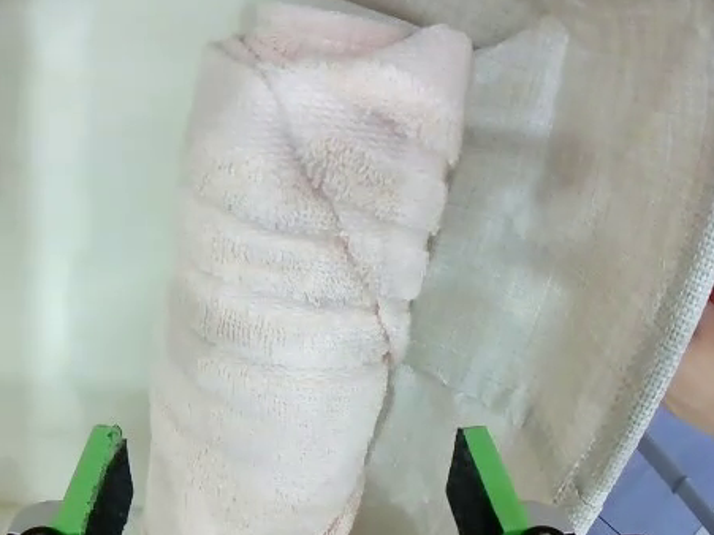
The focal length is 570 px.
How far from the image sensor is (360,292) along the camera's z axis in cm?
14.0

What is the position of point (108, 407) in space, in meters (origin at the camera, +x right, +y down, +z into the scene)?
(-0.098, 0.055, 0.209)

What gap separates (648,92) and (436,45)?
54mm

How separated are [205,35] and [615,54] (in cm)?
12.0

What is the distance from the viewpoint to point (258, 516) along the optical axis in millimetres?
153

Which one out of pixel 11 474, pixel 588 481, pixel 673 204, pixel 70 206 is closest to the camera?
pixel 673 204

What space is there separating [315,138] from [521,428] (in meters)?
0.104

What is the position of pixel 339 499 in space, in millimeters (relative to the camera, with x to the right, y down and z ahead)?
(-4, 69, 163)

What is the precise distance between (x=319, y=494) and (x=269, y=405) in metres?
0.036

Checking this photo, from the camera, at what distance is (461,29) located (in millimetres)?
172

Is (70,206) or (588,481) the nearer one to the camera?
(588,481)

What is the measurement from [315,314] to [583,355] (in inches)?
2.89

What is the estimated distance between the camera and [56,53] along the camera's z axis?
0.153 meters

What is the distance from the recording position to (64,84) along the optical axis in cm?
15.8

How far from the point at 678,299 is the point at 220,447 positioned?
122 millimetres

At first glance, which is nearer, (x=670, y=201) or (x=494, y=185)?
(x=670, y=201)

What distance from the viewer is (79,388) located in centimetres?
20.2

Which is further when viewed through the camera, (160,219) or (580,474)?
(160,219)

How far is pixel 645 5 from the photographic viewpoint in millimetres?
117

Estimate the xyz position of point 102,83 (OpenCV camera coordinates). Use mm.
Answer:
(-78, -59, 162)

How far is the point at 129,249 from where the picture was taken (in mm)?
187

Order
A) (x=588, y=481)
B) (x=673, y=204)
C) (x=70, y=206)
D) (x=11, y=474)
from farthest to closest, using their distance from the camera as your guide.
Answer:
1. (x=11, y=474)
2. (x=70, y=206)
3. (x=588, y=481)
4. (x=673, y=204)

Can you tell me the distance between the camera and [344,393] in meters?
0.147
